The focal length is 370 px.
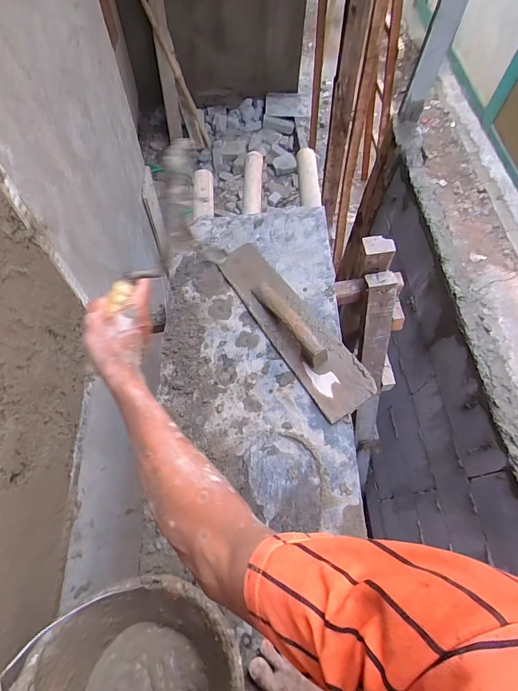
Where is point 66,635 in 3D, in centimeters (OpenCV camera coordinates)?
(-25.4, 38.2, 49.1)

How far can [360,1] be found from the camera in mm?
1826

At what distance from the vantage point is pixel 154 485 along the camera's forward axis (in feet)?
1.251

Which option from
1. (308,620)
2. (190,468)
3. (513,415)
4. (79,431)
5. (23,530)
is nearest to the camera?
(308,620)

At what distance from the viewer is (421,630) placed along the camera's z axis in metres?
0.189

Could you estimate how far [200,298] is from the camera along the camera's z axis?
2.951 ft

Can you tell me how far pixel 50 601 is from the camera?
0.603 m

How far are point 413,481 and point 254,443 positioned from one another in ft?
2.918

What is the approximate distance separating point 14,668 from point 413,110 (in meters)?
1.674

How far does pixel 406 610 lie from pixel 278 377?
58.1cm

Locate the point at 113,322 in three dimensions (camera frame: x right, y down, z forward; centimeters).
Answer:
(-16.8, -2.7, 43.3)

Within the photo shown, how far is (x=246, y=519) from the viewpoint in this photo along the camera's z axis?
357mm

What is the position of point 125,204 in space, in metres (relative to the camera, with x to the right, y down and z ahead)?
(-0.422, -0.444, 1.177)

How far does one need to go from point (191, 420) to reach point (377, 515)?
1.179 meters

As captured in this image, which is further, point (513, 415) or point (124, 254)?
point (124, 254)

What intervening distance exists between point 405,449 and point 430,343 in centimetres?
45.3

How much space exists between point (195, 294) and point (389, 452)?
107.3cm

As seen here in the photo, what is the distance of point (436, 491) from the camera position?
1.184 m

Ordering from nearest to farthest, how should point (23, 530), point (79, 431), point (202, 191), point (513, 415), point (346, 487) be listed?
point (23, 530) < point (346, 487) < point (79, 431) < point (513, 415) < point (202, 191)

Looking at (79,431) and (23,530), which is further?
(79,431)

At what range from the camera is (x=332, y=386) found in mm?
745

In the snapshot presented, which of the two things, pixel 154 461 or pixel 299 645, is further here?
pixel 154 461

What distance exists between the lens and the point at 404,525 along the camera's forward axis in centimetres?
136.6
